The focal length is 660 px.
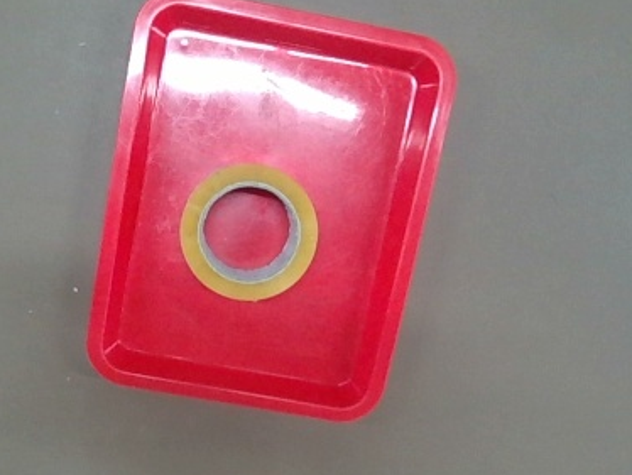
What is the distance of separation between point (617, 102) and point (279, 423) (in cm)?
41.3

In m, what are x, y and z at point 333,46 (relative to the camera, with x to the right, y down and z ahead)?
(0.013, -0.157, 0.558)

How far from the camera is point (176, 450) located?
1.949ft

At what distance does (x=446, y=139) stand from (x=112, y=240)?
30.1 centimetres

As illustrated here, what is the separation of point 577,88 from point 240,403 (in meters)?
0.400

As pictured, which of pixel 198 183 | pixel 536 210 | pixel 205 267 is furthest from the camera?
pixel 536 210

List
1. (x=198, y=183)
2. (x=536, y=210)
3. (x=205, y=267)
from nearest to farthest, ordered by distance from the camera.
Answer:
(x=205, y=267), (x=198, y=183), (x=536, y=210)

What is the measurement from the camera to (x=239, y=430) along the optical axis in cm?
60.0

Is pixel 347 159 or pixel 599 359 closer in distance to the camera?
pixel 347 159

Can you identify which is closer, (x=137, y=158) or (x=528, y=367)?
(x=137, y=158)

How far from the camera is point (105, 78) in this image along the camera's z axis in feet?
1.795

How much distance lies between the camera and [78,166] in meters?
0.552

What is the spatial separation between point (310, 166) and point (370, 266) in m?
0.105

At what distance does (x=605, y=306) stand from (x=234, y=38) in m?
0.414

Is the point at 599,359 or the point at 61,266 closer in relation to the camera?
the point at 61,266

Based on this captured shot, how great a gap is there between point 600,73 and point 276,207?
30.1cm

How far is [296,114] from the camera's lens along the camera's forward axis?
573 millimetres

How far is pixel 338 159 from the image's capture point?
583 mm

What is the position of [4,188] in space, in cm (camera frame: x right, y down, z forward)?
(-27.2, -4.4, 54.5)

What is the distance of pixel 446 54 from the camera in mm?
554

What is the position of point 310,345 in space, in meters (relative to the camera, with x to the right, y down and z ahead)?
(-0.006, 0.099, 0.599)

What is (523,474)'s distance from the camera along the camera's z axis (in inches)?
25.34

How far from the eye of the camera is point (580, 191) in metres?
0.617
